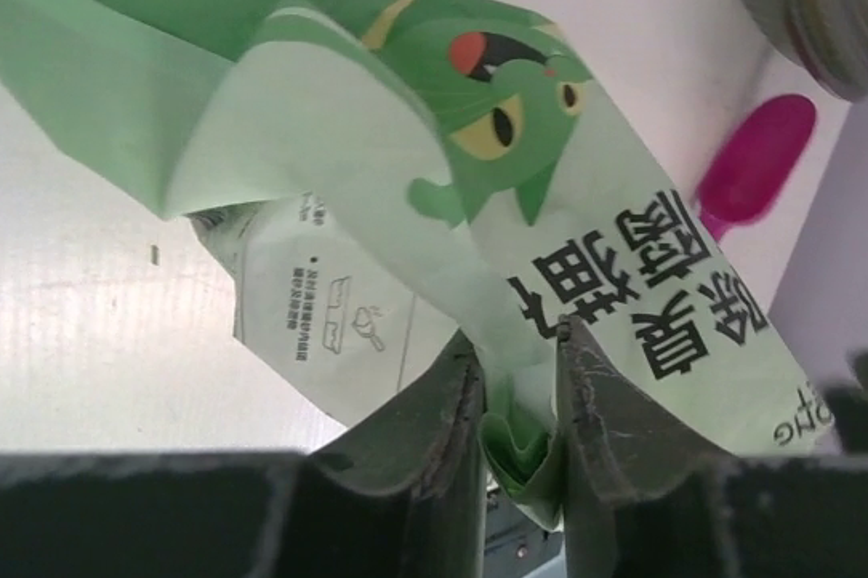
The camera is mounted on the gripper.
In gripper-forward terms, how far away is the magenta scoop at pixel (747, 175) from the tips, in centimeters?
The magenta scoop at pixel (747, 175) is 30.7 centimeters ahead.

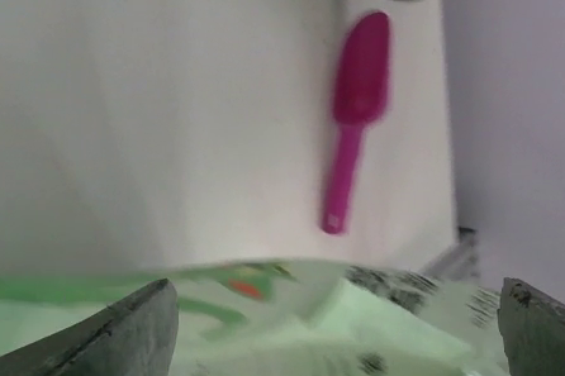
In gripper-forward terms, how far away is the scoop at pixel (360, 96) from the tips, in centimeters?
The scoop at pixel (360, 96) is 36.6 centimeters ahead.

